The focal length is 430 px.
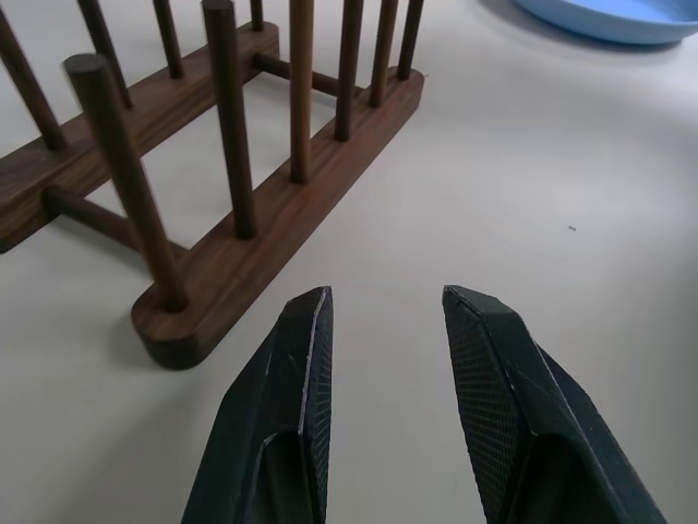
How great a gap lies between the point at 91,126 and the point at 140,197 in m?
0.02

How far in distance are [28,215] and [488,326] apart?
7.27 inches

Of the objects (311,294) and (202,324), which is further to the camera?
(202,324)

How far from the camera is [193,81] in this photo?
230 mm

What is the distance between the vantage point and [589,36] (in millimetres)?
367

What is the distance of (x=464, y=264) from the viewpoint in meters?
0.18

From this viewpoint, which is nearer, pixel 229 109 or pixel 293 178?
pixel 229 109

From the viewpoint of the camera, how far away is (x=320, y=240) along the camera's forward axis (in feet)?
0.61

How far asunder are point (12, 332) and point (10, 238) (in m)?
0.04

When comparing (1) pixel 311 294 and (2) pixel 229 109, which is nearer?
(1) pixel 311 294

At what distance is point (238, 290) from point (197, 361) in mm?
27

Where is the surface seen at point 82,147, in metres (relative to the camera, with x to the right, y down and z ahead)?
(-0.118, -0.051, 0.187)

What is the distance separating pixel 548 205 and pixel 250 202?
148 mm

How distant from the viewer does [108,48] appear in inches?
7.52

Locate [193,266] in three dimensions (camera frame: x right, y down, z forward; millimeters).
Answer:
(-54, 1, 150)

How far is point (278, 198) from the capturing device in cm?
17.7

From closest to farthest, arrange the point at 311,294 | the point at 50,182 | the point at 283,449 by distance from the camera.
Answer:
1. the point at 283,449
2. the point at 311,294
3. the point at 50,182

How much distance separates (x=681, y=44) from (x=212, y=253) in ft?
1.48

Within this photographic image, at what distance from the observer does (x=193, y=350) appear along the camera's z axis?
139 millimetres

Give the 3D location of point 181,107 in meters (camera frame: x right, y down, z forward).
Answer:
(-0.089, -0.082, 0.225)

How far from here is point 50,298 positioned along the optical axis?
0.507ft

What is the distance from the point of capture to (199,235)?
183mm

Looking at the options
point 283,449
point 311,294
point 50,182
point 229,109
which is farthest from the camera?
point 50,182
